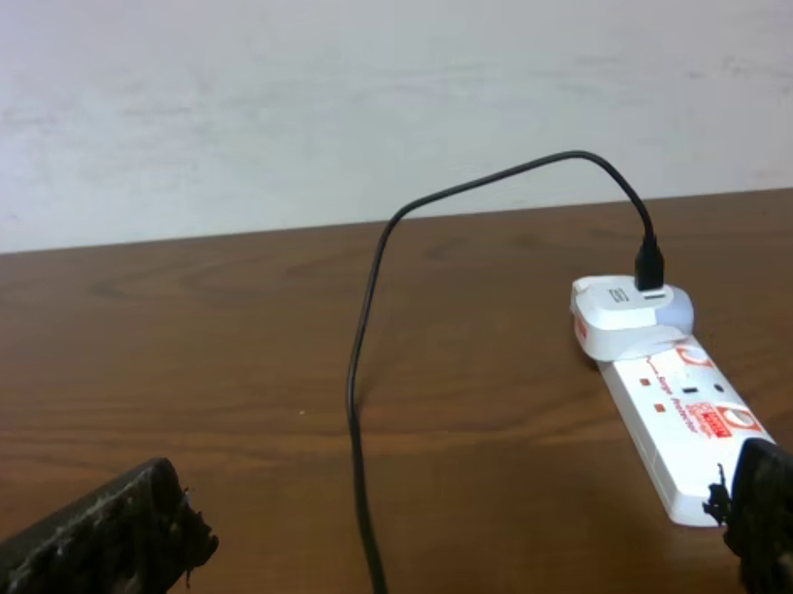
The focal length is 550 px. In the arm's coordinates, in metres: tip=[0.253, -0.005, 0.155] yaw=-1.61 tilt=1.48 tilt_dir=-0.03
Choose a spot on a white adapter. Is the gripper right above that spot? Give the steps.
White adapter: pixel (686, 413)
Where the gripper would land: below the picture
Error right in the picture ~ 0.121 m
Error up in the picture ~ 0.164 m
Picture right, in the arm's axes = (cos(yaw), sin(yaw)) = (cos(-1.61), sin(-1.61)) = (-0.039, -0.999)
Picture up, in the arm's axes = (-sin(yaw), cos(yaw)) = (0.999, -0.039)
Move = error right * picture right + error up * picture up = 0.121 * (-0.039, -0.999) + 0.164 * (0.999, -0.039) = (0.159, -0.127) m
New position = tip + move = (0.253, -0.005) + (0.159, -0.127) = (0.412, -0.132) m
Distance to move = sqrt(0.159**2 + (-0.127)**2) = 0.203 m
Lined up (within 0.02 m)? 0.203 >= 0.02, so no
